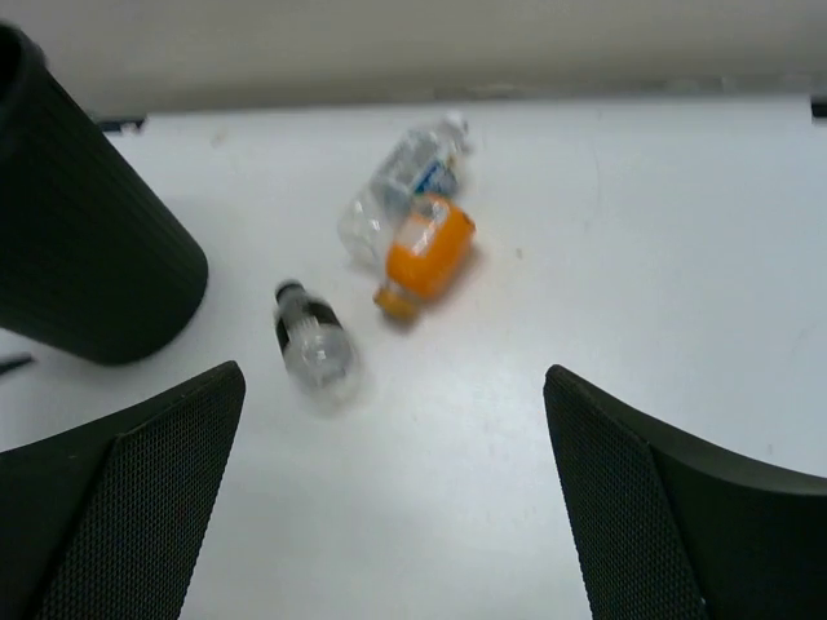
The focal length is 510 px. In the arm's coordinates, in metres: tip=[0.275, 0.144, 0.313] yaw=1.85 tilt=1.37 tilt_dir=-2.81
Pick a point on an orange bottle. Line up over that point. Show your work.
Orange bottle: at (432, 244)
Where the gripper would land: (498, 506)
Error right in the picture ≈ -0.041 m
Error up in the picture ≈ 0.223 m
Picture right, in the arm's axes = (cos(yaw), sin(yaw)) = (cos(1.85), sin(1.85)) = (-0.276, 0.961)
Picture up, in the arm's axes = (-sin(yaw), cos(yaw)) = (-0.961, -0.276)
Move = error right * picture right + error up * picture up = -0.041 * (-0.276, 0.961) + 0.223 * (-0.961, -0.276) = (-0.203, -0.101) m
Target = tip + move = (0.275, 0.144) + (-0.203, -0.101) = (0.072, 0.043) m
Distance to move = sqrt((-0.203)^2 + (-0.101)^2) = 0.227 m
Lined up before the move (within 0.02 m)? 0.227 >= 0.02, so no
